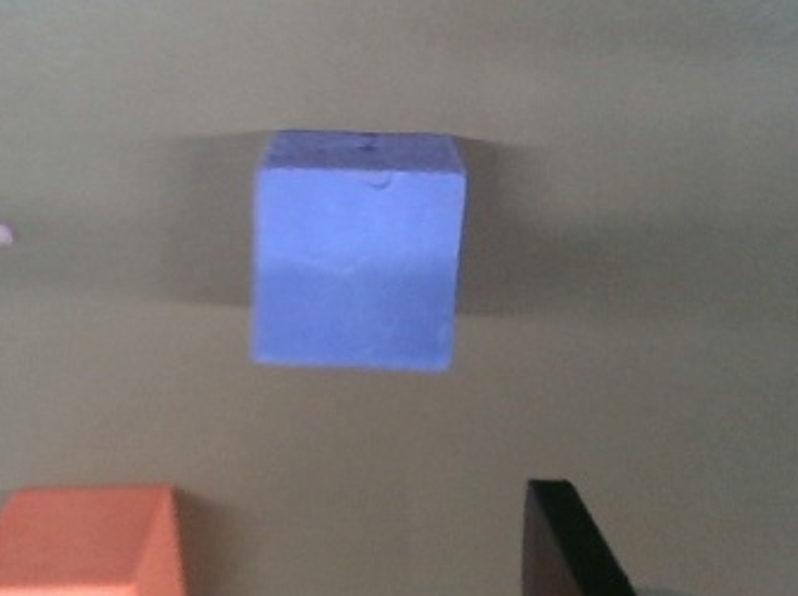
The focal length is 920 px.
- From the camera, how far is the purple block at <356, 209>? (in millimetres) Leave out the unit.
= 262
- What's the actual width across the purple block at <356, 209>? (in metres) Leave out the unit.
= 0.058
